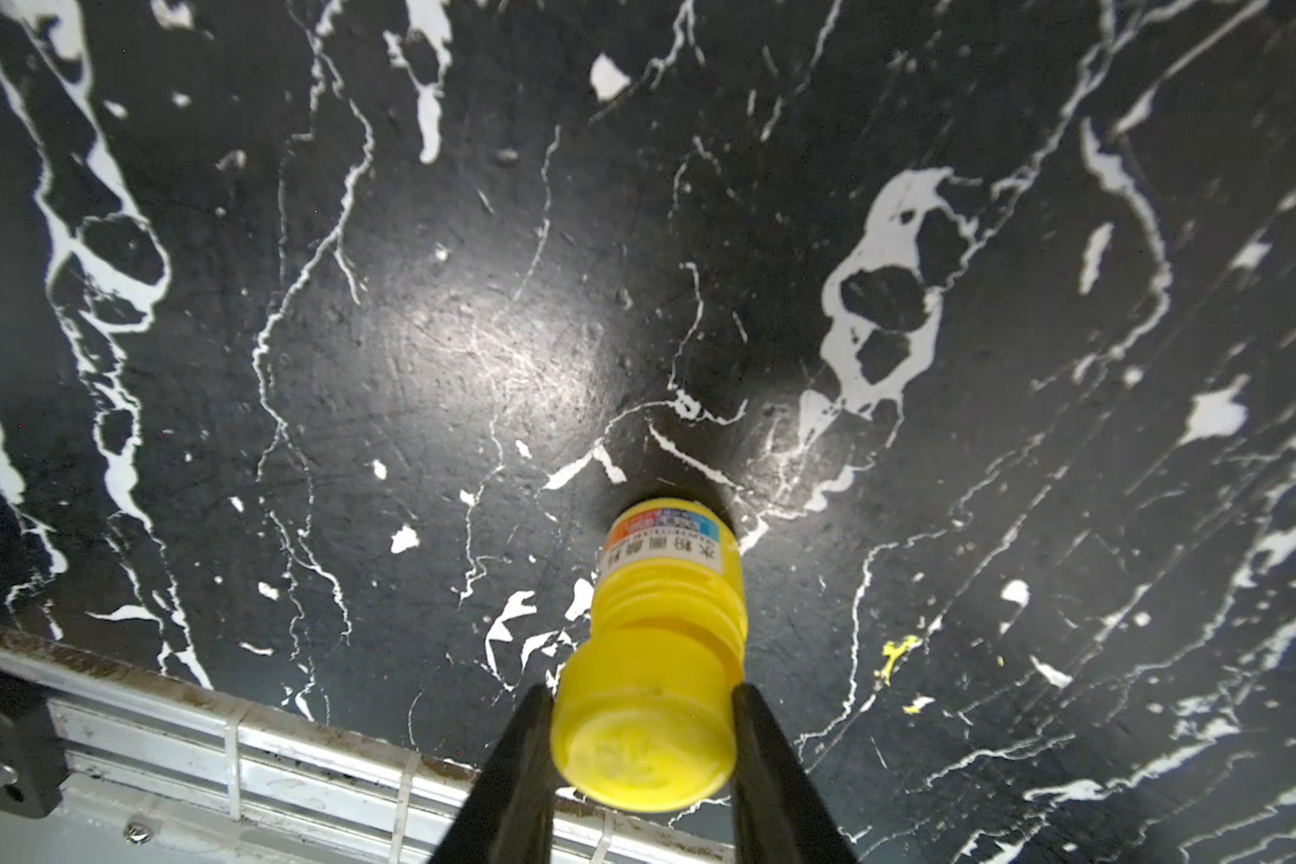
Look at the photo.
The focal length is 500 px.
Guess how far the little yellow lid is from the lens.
approximately 7.8 centimeters
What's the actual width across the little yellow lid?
approximately 2.9 centimeters
